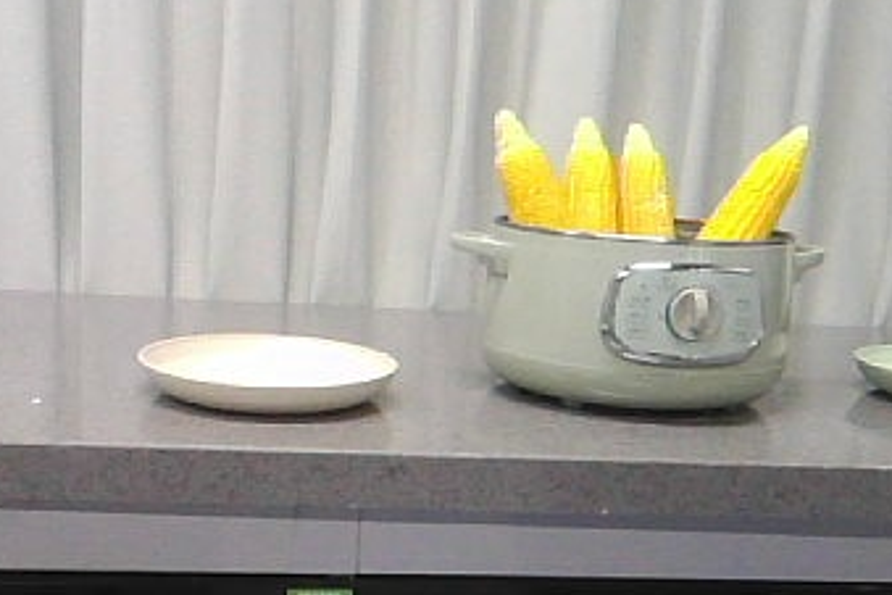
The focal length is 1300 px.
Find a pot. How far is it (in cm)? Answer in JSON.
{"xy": [598, 319], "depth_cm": 94.5}
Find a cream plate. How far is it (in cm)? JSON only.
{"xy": [359, 372], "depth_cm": 97.5}
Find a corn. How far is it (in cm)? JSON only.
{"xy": [756, 201], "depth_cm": 102.3}
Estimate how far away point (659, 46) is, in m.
1.428
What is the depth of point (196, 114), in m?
1.406
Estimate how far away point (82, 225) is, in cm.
141.1
